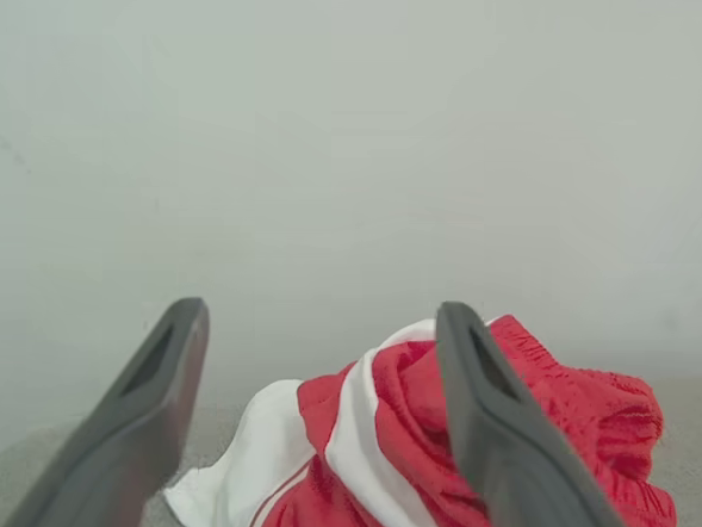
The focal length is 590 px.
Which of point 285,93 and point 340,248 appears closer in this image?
point 285,93

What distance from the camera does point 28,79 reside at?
1.461 feet

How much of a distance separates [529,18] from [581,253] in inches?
11.24

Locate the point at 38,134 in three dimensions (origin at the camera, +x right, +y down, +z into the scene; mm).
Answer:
(-254, -105, 464)

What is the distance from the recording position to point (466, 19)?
54.0cm

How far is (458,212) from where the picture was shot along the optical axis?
628mm

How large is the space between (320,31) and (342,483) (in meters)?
0.403

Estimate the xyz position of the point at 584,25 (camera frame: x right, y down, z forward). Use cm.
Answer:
(22.8, -23.3, 58.1)

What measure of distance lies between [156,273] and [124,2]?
235 millimetres

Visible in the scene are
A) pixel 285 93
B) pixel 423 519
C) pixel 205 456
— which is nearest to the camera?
pixel 423 519

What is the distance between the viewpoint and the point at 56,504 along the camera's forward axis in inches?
2.58

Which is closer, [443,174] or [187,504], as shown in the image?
[187,504]

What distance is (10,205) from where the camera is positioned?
47.9cm

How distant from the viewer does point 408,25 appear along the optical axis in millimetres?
524

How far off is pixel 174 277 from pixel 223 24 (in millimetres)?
232

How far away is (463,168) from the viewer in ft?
1.987

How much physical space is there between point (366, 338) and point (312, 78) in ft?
0.954

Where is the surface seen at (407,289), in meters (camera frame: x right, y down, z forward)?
(0.061, 0.028, 0.652)

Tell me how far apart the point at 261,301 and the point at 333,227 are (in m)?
0.106

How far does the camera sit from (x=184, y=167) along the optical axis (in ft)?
1.689

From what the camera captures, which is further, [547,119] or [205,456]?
[547,119]

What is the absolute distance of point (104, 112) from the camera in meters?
0.474

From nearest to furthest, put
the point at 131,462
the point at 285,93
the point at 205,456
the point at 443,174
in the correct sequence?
the point at 131,462, the point at 205,456, the point at 285,93, the point at 443,174
